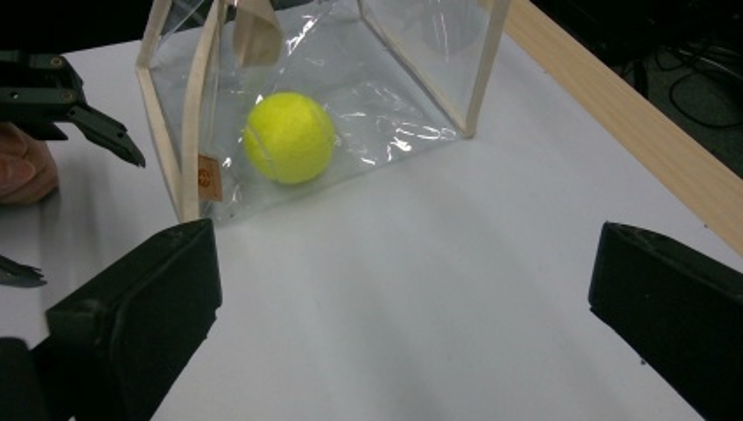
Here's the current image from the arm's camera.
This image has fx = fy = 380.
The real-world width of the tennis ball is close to 0.06 metres.
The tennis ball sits 0.25 metres from the camera.
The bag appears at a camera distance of 0.39 metres.
